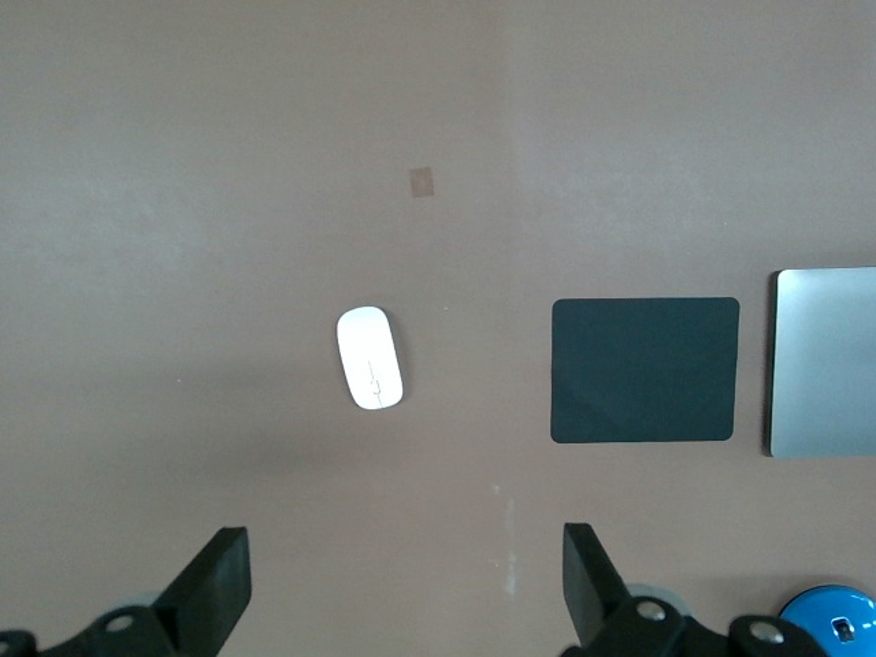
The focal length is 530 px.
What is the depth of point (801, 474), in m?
0.61
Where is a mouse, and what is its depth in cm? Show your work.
Pixel: (371, 359)
Edge pixels: (357, 309), (381, 408)
Apparent size = √((381 − 357)² + (408 − 309)²) = 102 px
Real size ≈ 11.3 cm
Distance = focal length × real size ÷ apparent size = 530 × 11.3 ÷ 102 = 58.7 cm
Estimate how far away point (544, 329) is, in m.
0.59
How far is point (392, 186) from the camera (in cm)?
56.8
